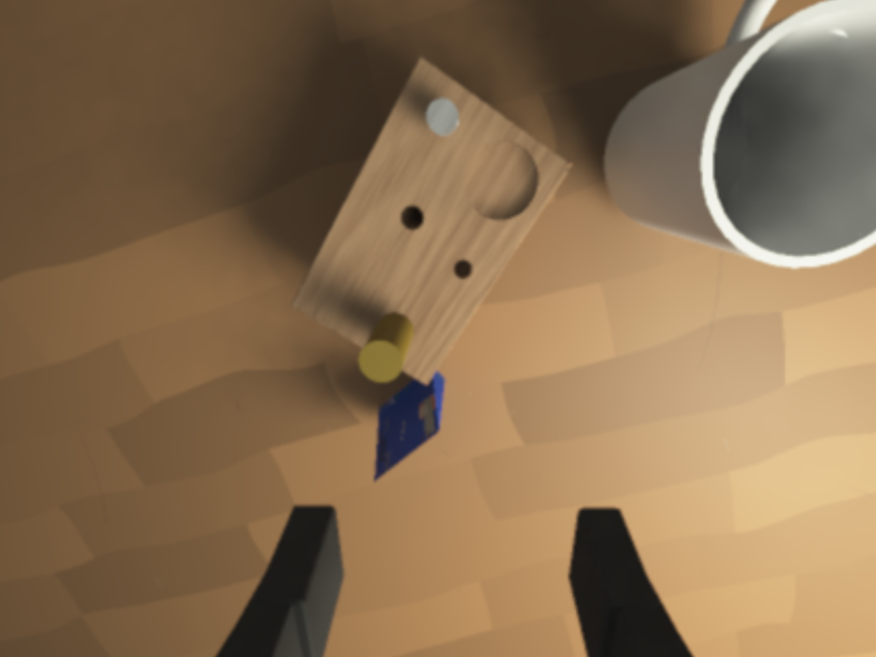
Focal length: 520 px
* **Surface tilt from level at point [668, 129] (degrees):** 90
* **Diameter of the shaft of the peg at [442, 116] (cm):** 1
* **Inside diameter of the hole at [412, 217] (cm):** 1
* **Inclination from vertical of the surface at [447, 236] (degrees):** 90
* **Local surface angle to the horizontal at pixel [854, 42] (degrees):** 90
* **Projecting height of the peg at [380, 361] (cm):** 4
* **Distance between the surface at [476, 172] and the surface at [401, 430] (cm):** 13
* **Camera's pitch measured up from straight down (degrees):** 16
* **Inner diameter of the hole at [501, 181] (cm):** 3
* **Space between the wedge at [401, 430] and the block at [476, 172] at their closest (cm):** 1
